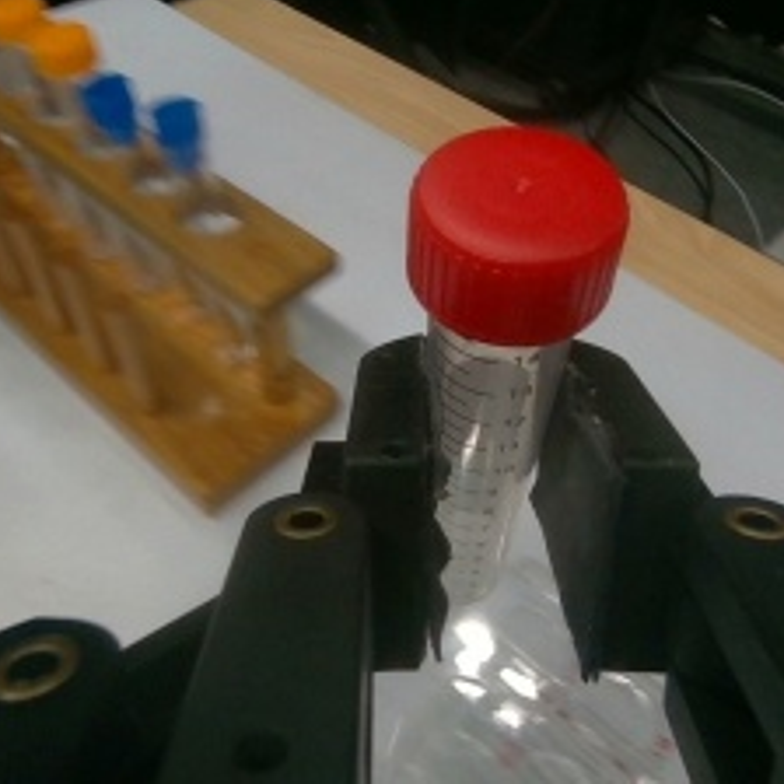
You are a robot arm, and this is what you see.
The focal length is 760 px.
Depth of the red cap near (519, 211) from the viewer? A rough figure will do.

Roughly 2 in.

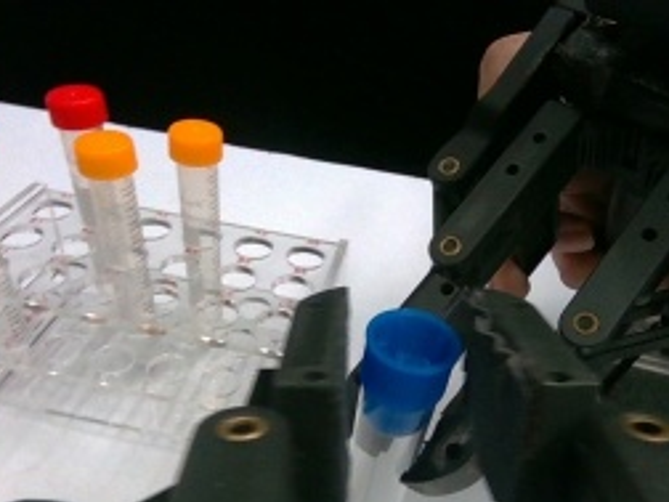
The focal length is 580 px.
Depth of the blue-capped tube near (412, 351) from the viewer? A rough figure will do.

Roughly 4 in.

